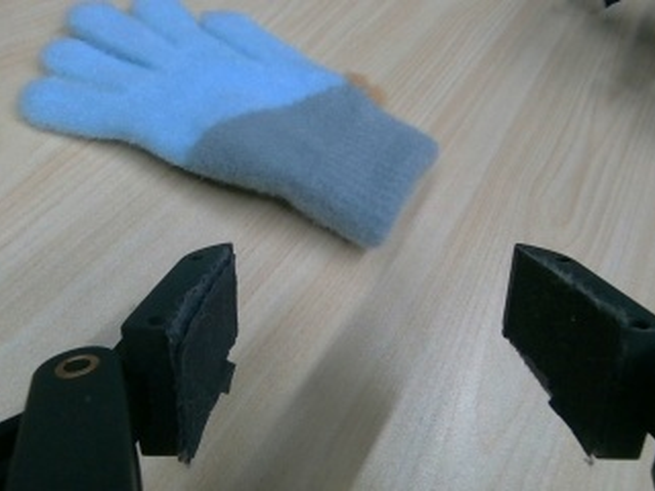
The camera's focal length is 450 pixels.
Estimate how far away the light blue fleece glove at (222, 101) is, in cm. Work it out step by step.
Physical size ≈ 13.2 cm
Opposite edges: (58, 41), (420, 173)
Size in the image = √((420 - 58)² + (173 - 41)²) = 385 px
Distance = focal length × physical size / size in the image = 450 × 13.2 / 385 = 15.4 cm
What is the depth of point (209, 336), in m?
0.080
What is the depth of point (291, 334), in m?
0.128
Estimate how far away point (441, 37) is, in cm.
21.8
